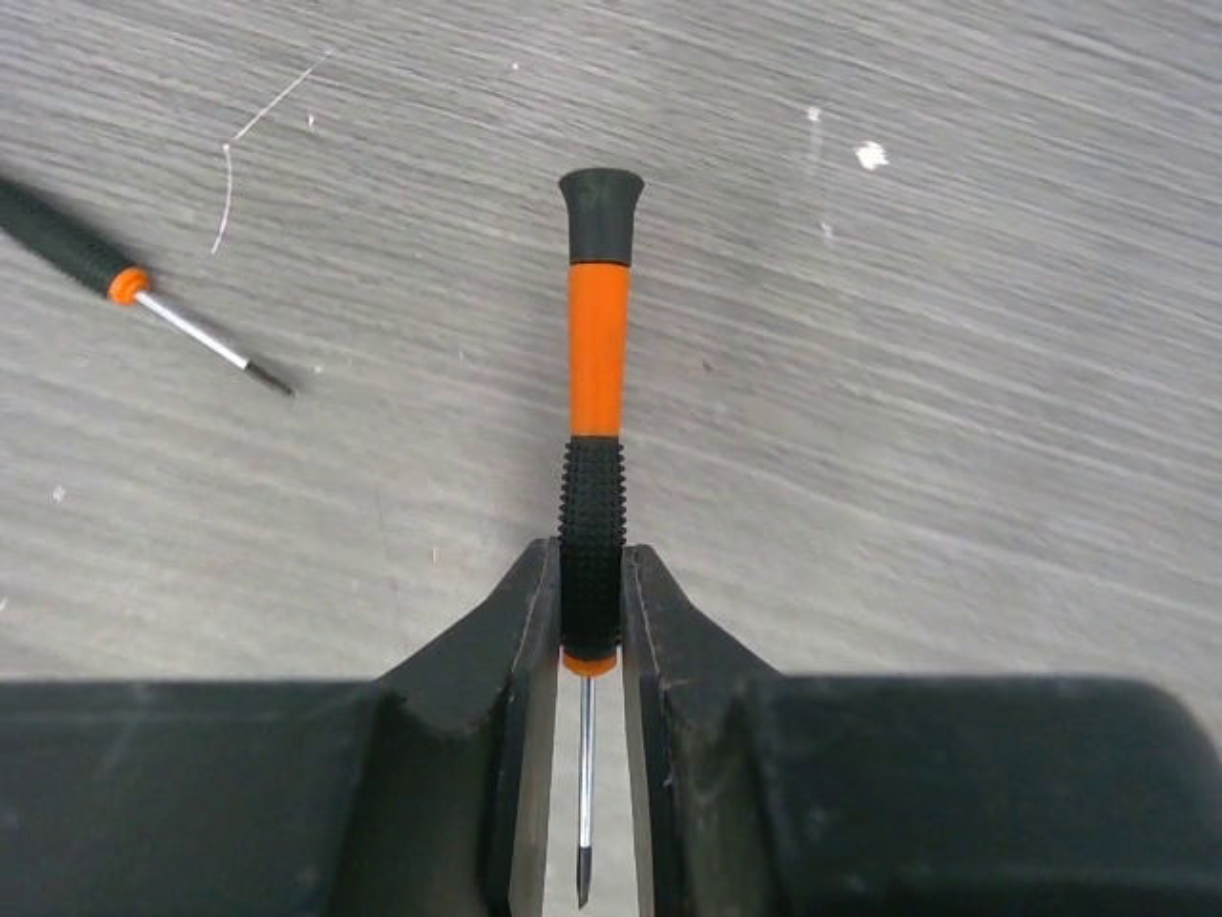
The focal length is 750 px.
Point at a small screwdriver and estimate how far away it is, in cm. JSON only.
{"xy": [600, 195], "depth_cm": 13.5}
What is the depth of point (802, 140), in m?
0.20
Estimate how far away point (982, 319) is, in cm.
21.1
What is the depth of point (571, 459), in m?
0.14
